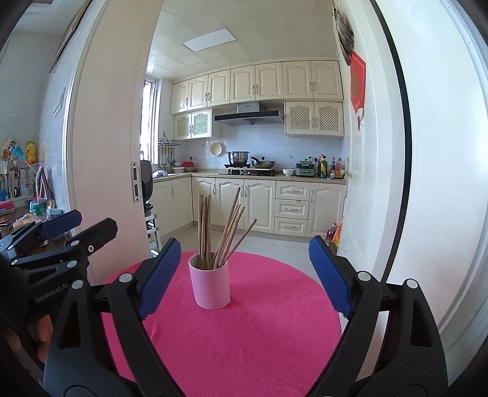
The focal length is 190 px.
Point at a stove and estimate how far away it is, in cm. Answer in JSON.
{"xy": [244, 170], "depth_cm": 253.0}
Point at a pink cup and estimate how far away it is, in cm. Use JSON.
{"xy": [210, 284], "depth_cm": 33.0}
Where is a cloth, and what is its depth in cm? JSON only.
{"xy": [270, 344], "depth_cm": 24.7}
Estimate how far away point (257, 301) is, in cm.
37.1
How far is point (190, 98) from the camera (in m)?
2.690
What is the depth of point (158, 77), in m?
2.497
